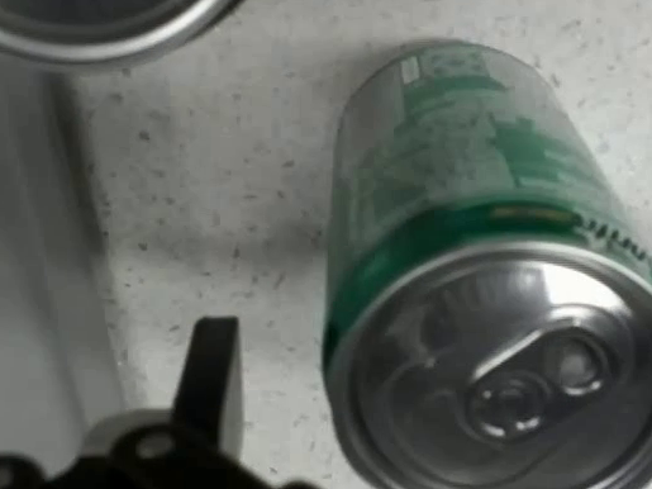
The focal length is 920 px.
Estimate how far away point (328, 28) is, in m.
0.217
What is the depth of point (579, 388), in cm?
13.6
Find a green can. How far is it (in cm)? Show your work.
Position in the image: (507, 342)
Opposite edges: (328, 391), (623, 210)
Size in pixels = sqrt((623 - 328)**2 + (391 - 210)**2) = 346 px
Physical size ~ 5.2 cm
Depth = focal length * physical size / size in pixels = 920 * 5.2 / 346 = 13.8 cm
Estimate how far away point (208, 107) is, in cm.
22.8
